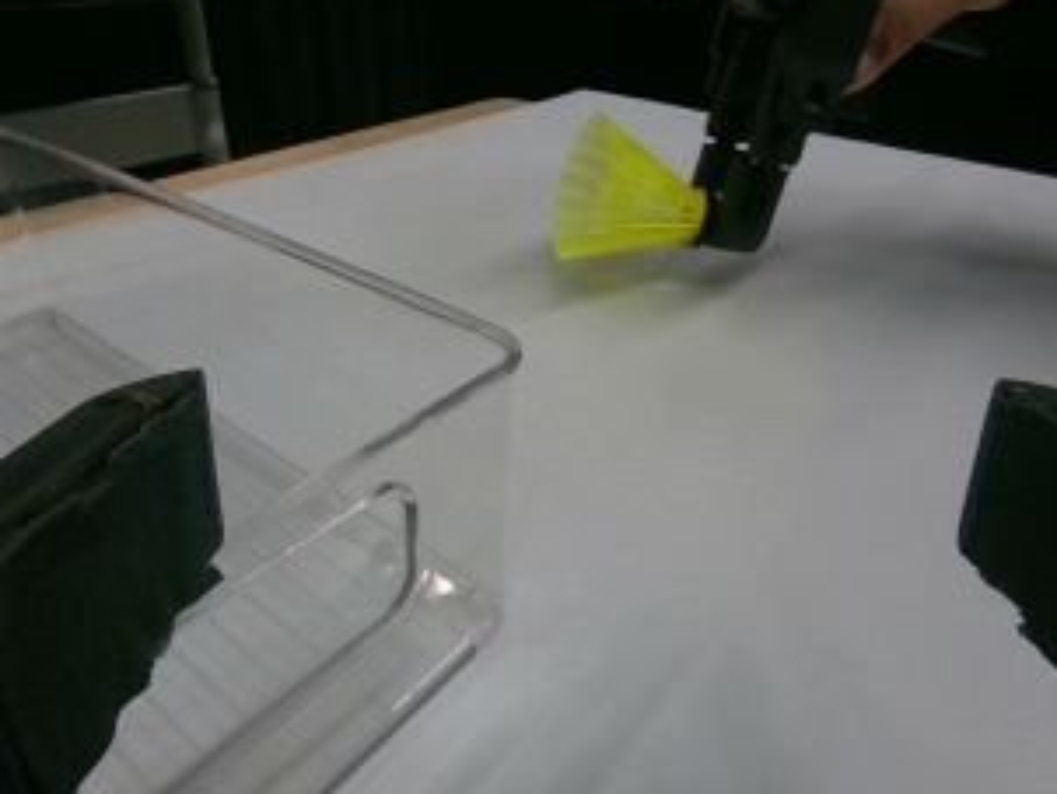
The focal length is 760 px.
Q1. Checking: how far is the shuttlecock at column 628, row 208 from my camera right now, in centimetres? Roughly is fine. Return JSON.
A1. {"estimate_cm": 33}

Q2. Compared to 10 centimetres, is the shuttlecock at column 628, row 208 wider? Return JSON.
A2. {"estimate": false}

